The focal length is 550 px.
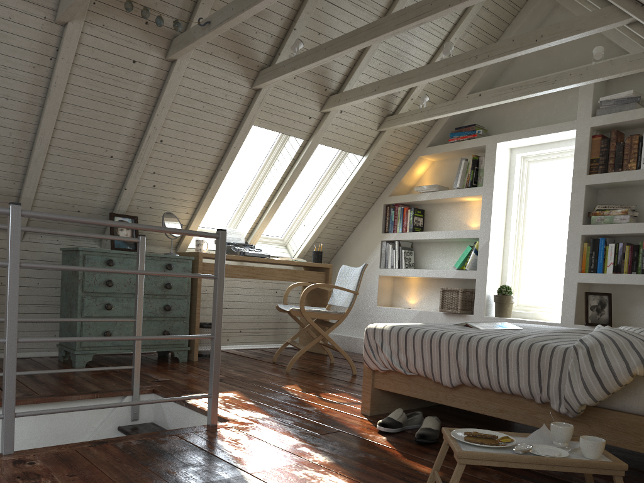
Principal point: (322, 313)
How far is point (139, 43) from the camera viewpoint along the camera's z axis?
3092 mm

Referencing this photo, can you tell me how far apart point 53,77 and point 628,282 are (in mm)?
3598

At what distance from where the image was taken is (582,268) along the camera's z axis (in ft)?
12.3

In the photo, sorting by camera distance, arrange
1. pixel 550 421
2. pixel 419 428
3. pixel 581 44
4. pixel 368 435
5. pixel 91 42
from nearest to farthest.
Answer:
pixel 550 421
pixel 368 435
pixel 419 428
pixel 91 42
pixel 581 44

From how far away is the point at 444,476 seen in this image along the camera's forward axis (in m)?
1.87

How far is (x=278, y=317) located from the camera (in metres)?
5.24

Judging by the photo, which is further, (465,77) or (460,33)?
(465,77)

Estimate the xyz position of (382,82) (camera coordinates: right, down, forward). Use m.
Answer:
(0.39, -1.49, 3.56)

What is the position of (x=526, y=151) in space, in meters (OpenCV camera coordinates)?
(1.57, -1.24, 4.24)

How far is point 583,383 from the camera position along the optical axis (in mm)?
1778

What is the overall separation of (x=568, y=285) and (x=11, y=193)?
370 centimetres

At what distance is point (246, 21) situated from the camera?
325 centimetres

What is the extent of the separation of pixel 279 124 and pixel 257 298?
65.9 inches

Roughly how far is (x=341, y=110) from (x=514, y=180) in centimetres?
145

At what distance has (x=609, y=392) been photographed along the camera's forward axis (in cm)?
173

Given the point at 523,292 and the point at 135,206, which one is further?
the point at 523,292

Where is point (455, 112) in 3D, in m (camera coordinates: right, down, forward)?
(0.93, -1.40, 3.86)

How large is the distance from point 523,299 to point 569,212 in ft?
2.83

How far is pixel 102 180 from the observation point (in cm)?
370

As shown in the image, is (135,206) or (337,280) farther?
(337,280)

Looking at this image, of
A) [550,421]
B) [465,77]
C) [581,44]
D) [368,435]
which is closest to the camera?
[550,421]

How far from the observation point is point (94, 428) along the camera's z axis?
286 cm

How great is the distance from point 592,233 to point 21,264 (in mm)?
3360
